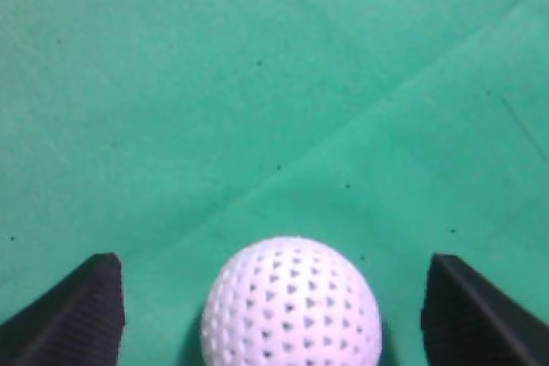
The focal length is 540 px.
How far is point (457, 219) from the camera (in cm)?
15.1
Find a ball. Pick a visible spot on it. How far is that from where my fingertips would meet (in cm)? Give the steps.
Where the fingertips would meet: pixel (278, 295), depth ≈ 12.0 cm
Ball: pixel (291, 333), depth ≈ 10.5 cm
Ahead = object depth − fingertip depth = 10.5 − 12.0 = -1.5 cm
Right of the fingertips ≈ 0.2 cm
Down from the fingertips ≈ 0.3 cm
Straight-line distance = √(ahead² + right² + down²) = √((-1.5)² + 0.2² + 0.3²) = 1.5 cm
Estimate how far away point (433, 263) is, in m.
0.116
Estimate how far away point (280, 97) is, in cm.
14.6
